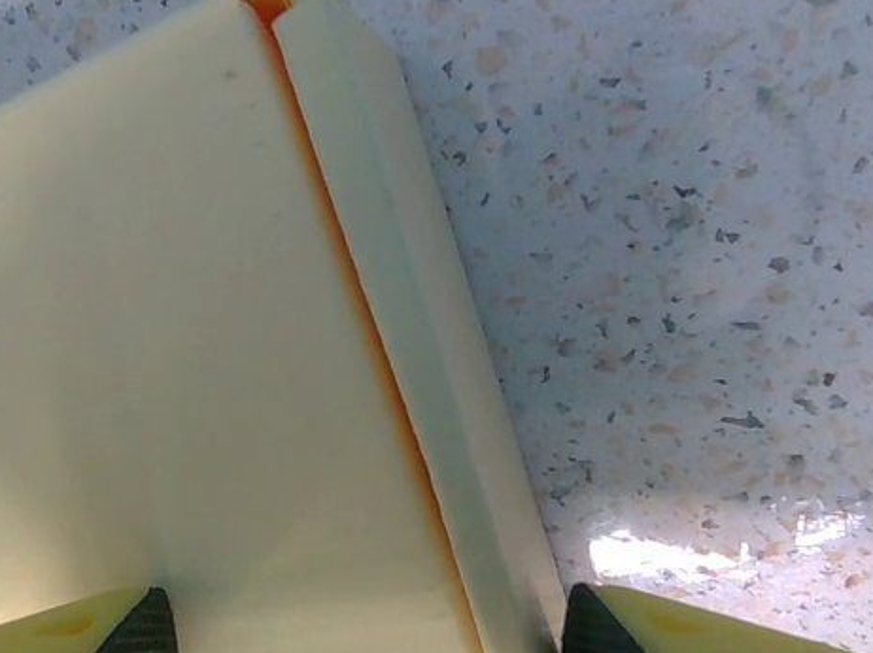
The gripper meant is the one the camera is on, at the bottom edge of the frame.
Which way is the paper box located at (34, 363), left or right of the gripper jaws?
Left.
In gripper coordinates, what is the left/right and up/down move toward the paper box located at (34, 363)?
0.042 m left, then 0.030 m up.
